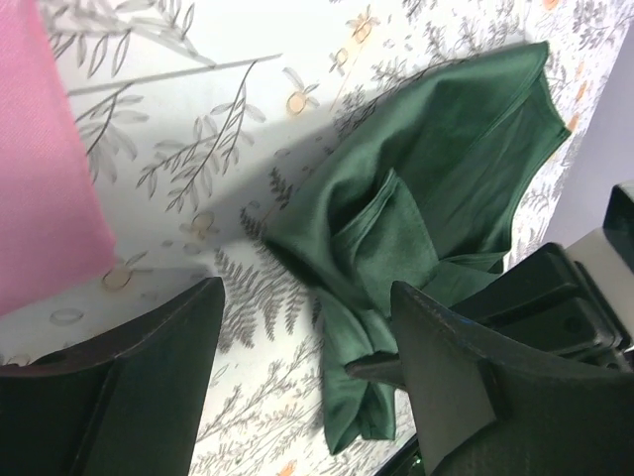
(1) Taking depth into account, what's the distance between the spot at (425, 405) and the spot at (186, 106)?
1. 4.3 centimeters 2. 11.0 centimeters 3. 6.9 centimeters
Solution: 2.
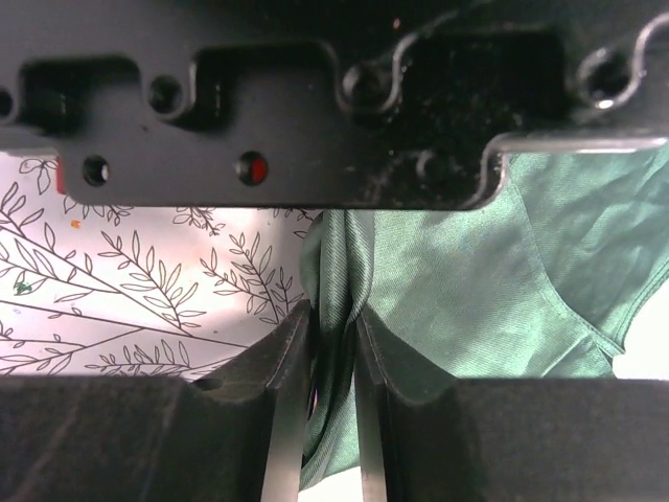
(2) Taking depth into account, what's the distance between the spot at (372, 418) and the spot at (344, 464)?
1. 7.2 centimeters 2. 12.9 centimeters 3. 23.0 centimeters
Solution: 2.
